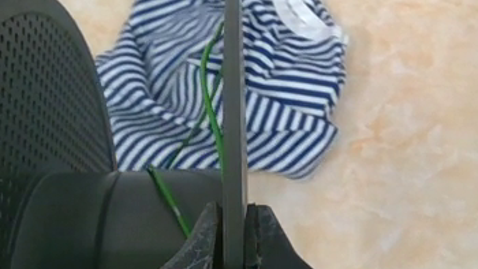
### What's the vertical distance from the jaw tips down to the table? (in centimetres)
32.7 cm.

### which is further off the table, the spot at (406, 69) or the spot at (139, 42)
The spot at (139, 42).

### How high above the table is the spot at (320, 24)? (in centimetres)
2.2 cm.

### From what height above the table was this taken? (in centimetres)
47.1 cm.

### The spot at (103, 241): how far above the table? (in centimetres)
31.5 cm.

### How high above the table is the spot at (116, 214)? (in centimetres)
31.3 cm.

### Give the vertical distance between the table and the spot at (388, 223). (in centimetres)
0.0 cm.

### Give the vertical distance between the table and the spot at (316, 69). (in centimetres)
4.1 cm.

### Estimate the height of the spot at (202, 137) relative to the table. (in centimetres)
3.6 cm.

